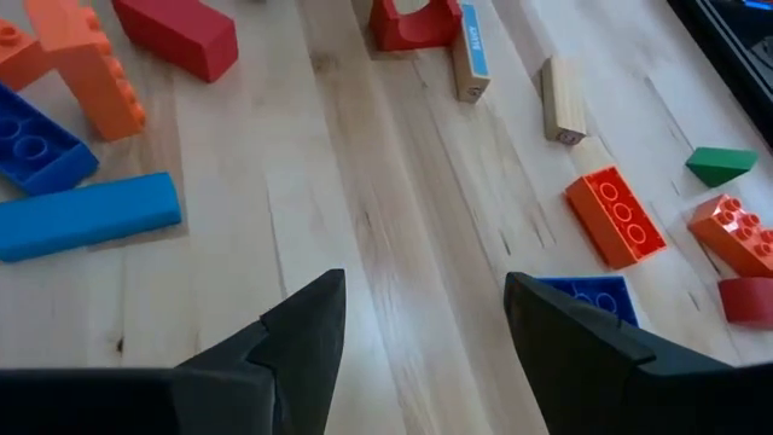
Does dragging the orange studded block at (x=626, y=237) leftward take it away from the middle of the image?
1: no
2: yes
1
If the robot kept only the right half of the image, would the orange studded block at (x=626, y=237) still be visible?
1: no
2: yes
2
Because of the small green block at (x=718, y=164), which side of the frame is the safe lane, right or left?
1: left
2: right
1
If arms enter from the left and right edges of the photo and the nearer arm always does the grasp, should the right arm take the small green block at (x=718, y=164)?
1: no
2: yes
2
